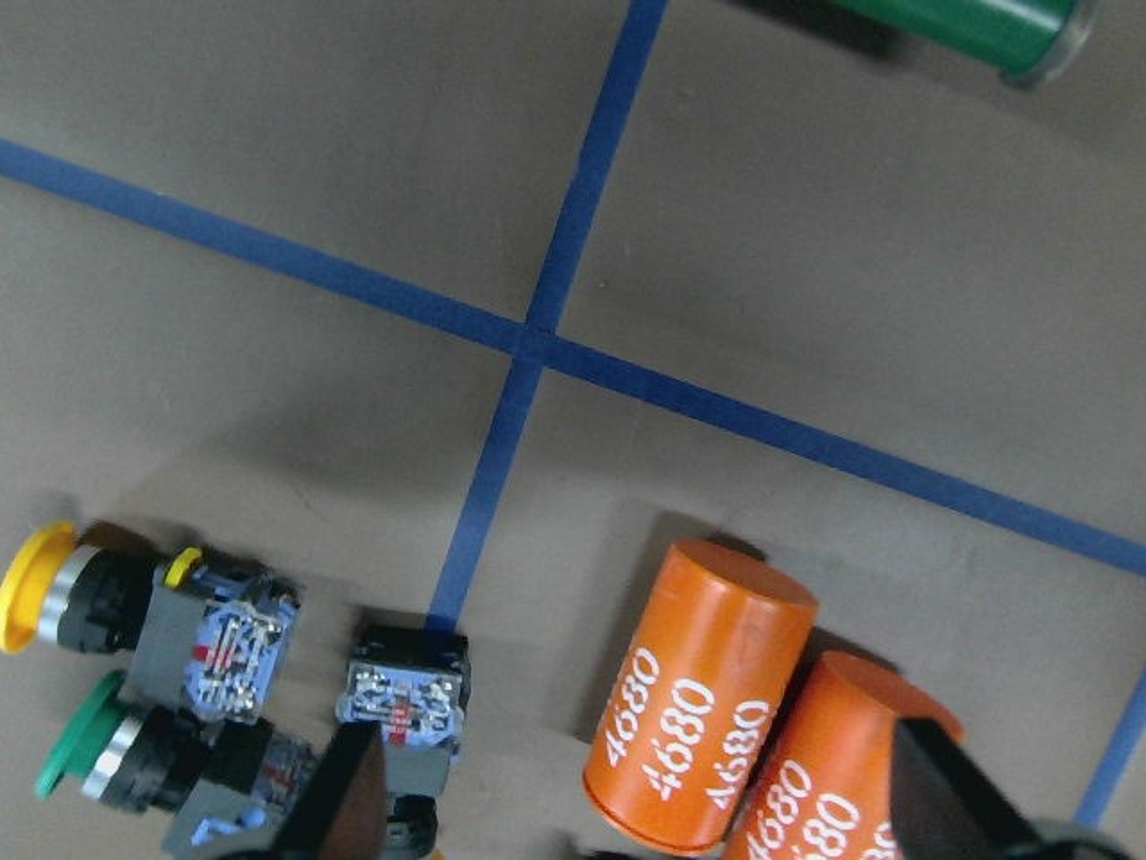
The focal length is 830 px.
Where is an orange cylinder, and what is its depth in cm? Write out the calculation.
Location: (726, 626)
Edge pixels: (622, 670), (766, 728)
Size in the image = √((766 - 622)² + (728 - 670)²) = 155 px
True size ≈ 4.4 cm
Distance from the camera = focal length · true size / size in the image = 830 · 4.4 / 155 = 23.6 cm
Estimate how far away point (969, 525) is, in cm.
27.3
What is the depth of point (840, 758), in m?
0.239
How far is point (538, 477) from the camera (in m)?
0.262
